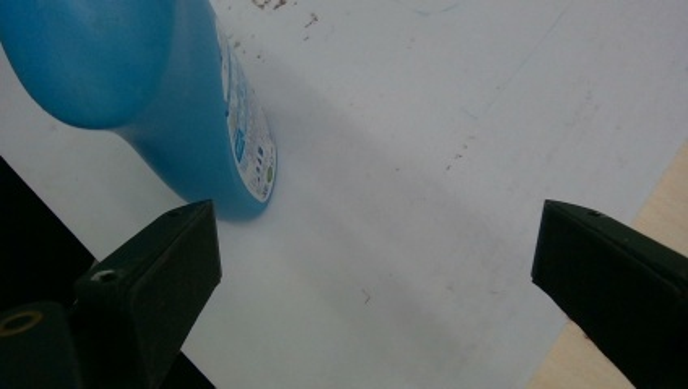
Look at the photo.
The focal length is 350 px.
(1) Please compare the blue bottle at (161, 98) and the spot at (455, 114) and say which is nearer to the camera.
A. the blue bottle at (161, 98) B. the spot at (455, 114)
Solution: A
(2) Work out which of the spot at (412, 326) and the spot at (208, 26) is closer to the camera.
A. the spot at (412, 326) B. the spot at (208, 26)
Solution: B
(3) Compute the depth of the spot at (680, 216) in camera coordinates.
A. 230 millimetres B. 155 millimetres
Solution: A
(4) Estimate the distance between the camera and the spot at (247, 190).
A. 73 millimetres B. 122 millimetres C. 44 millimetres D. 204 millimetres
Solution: D
